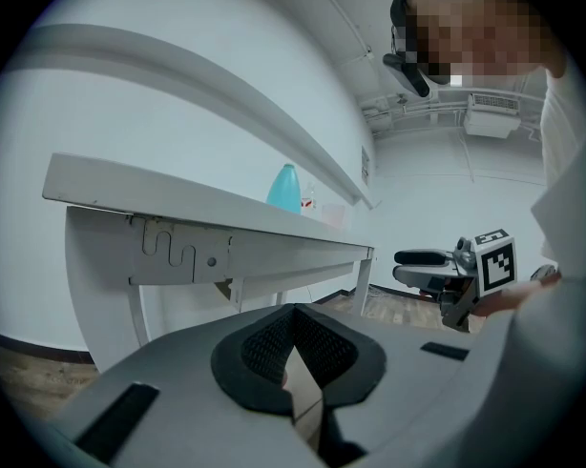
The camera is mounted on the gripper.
How much farther off is the pink bottle at (332, 216) than the blue vessel at (283, 189)?
175 mm

Does the surface at (241, 205) fall at a range of less than 50 mm from the camera?
no

Is it the surface at (345, 175) or the surface at (162, 238) that's farther from the camera?
the surface at (345, 175)

depth from camera for the surface at (334, 132)
1188 mm

Tell me how far into the scene the surface at (235, 160) sits, measured from the camera.
710 mm

How much extra distance from the camera does the surface at (410, 175) have compared with the surface at (235, 273)?
1928 mm

